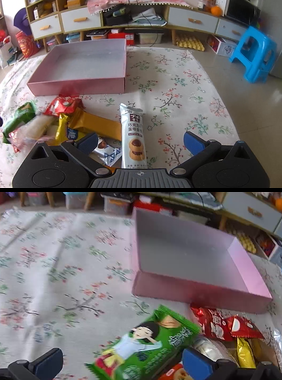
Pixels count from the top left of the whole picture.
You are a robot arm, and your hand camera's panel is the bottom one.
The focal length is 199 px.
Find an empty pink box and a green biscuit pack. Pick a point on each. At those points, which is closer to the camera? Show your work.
Empty pink box: pixel (201, 288), depth ≈ 25.7 cm
Green biscuit pack: pixel (145, 352), depth ≈ 17.4 cm
Comparison: 17.4 < 25.7
Closer to the camera: green biscuit pack
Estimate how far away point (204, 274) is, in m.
0.336
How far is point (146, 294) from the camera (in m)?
0.270
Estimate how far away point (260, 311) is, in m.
0.294
